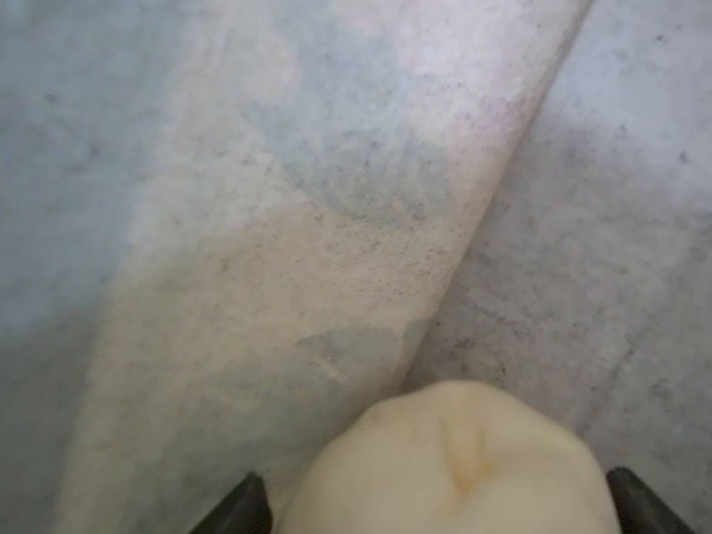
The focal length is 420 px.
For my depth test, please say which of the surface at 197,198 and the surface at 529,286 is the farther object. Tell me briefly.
The farther one is the surface at 529,286.
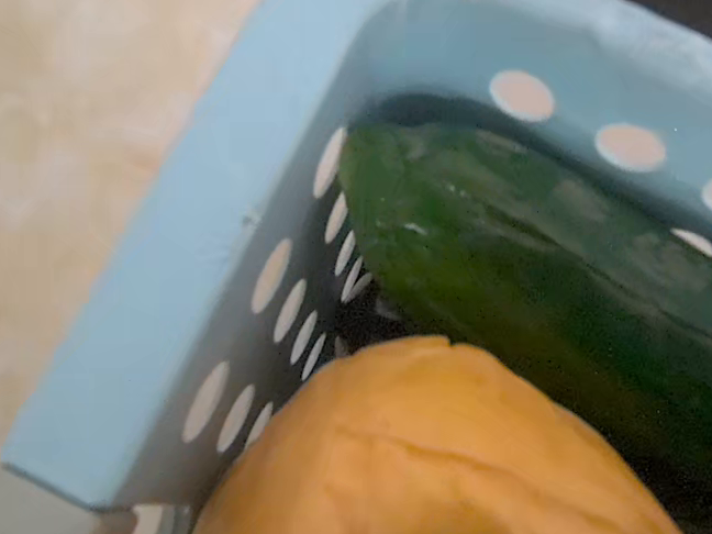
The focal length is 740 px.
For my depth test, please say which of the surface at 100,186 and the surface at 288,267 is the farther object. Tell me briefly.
The farther one is the surface at 100,186.
